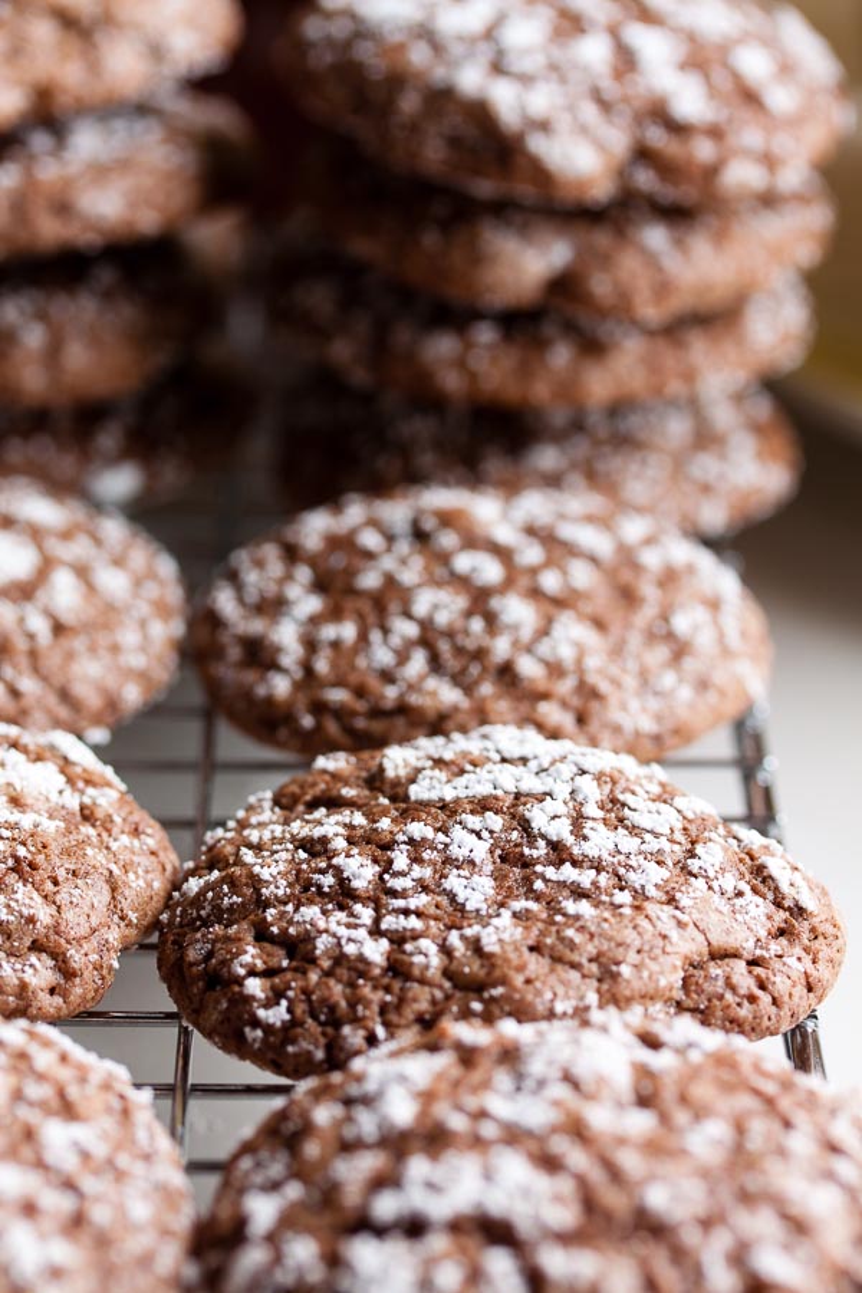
The overall length of the crinkle cookie at x=487, y=905 works out to 2.8 in.
The distance between the lens and the crinkle cookie at x=487, y=905 is 10.8 in.
